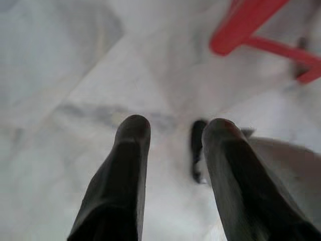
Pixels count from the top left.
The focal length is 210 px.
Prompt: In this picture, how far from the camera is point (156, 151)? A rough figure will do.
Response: I'd estimate 66 cm.

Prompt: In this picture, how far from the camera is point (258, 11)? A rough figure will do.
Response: I'd estimate 39 cm.

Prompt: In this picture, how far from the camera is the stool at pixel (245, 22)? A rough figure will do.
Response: I'd estimate 44 cm.

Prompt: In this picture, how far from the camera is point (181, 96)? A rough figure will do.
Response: I'd estimate 66 cm.

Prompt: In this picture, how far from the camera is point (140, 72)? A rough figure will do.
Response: I'd estimate 67 cm.

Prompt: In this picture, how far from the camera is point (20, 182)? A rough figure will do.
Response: I'd estimate 76 cm.

